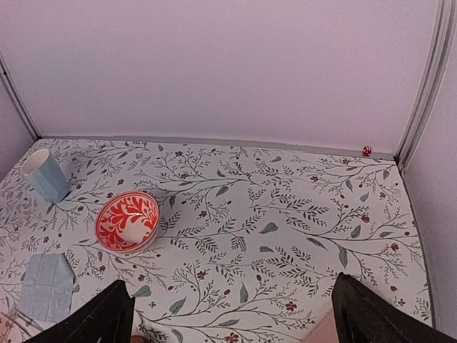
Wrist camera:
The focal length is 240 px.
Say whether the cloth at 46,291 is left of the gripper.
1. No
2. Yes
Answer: 2. Yes
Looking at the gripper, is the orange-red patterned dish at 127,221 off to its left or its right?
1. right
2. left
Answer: 2. left
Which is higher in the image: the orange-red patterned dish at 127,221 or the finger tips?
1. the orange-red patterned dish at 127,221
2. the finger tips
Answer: 1. the orange-red patterned dish at 127,221
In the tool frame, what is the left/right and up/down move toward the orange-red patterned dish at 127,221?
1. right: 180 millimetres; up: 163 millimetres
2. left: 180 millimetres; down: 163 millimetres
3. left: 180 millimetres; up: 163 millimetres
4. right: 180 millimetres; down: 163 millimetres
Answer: 2. left: 180 millimetres; down: 163 millimetres
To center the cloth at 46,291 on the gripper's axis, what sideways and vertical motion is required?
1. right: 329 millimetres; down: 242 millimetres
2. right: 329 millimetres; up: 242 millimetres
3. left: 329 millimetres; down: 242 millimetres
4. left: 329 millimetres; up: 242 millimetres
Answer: 3. left: 329 millimetres; down: 242 millimetres
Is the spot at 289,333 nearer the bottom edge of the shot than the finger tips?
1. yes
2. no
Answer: 1. yes
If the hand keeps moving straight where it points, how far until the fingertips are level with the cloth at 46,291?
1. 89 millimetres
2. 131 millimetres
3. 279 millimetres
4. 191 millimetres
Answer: 2. 131 millimetres
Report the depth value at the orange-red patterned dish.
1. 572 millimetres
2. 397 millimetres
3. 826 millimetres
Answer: 2. 397 millimetres
